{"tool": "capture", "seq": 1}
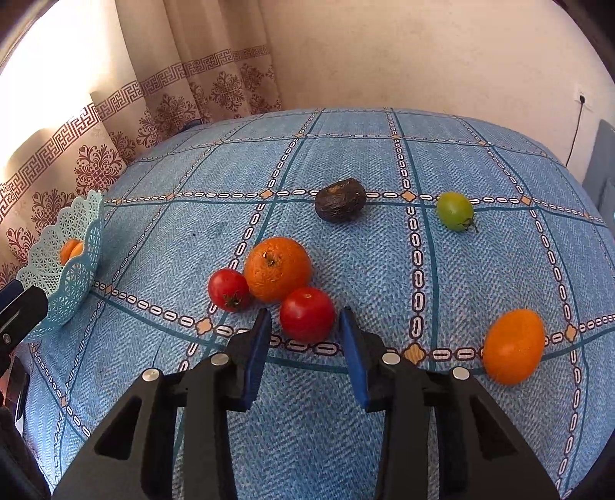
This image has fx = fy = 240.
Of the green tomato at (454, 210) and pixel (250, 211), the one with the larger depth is pixel (250, 211).
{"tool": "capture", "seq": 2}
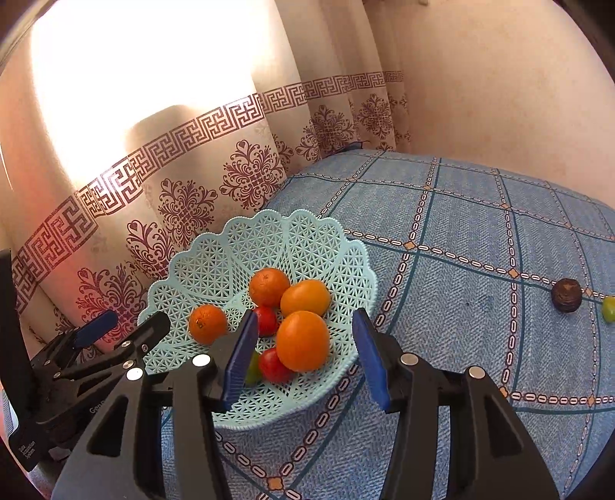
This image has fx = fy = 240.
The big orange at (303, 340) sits 0.142 meters from the camera.
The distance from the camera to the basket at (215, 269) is 0.255 meters.
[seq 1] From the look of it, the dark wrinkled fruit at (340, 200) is 0.158 meters from the camera.
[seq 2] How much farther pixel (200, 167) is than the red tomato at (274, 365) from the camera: 0.206 meters.
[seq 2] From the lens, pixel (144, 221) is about 0.227 meters away.
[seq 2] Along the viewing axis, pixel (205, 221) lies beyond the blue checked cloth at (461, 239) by 0.182 meters.
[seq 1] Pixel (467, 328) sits 0.107 meters from the camera.
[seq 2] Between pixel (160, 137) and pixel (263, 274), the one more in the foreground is pixel (263, 274).
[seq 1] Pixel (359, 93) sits 0.798 meters from the camera.
